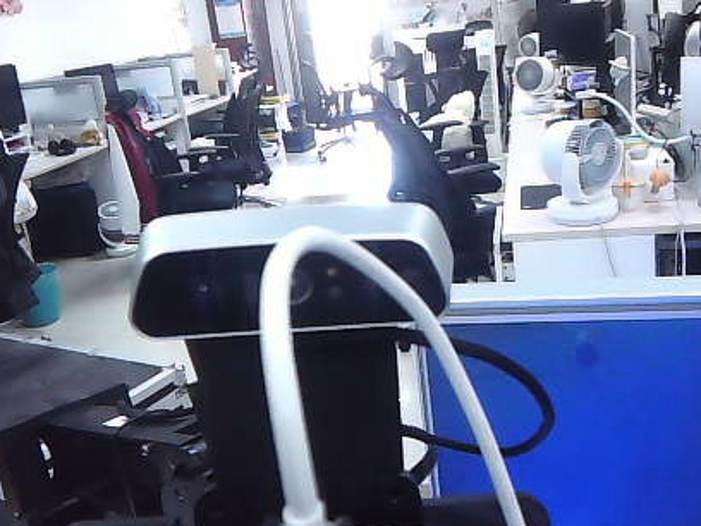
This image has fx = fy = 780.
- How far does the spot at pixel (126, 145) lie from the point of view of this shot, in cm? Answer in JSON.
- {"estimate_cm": 434.8}
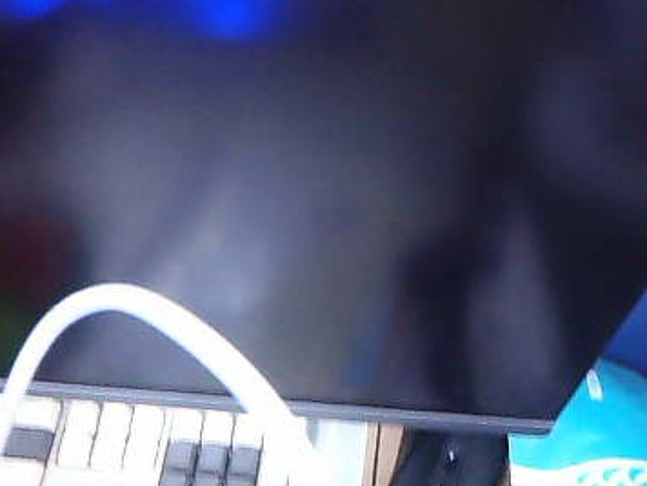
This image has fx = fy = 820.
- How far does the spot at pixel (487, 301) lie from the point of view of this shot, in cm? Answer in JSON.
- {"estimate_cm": 31.8}
